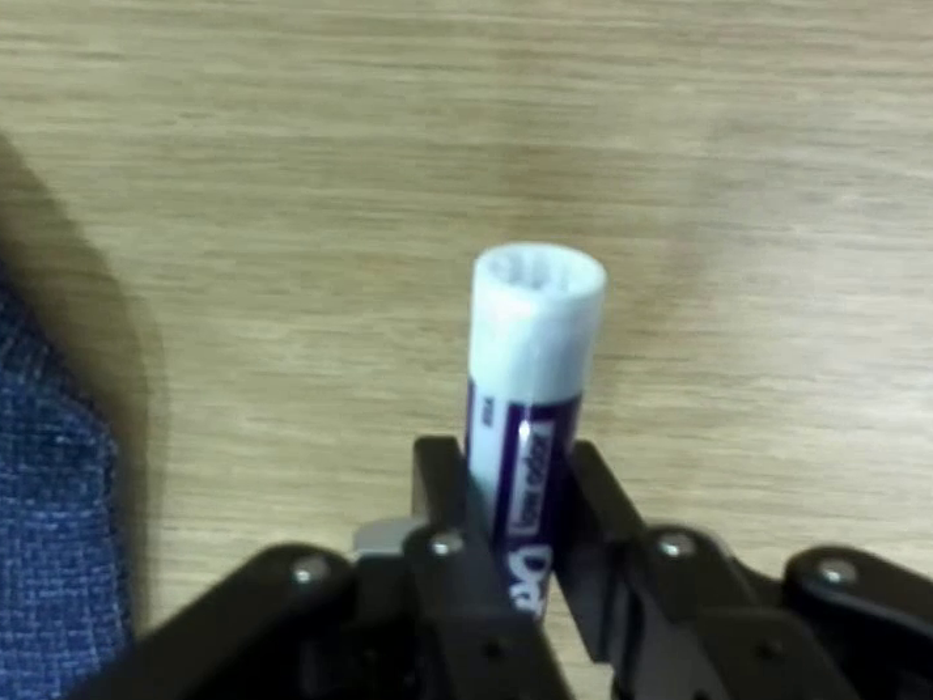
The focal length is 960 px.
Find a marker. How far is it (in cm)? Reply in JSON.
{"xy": [538, 281], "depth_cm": 14.2}
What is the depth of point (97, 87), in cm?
19.6
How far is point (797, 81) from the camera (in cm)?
18.7
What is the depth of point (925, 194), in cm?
19.0
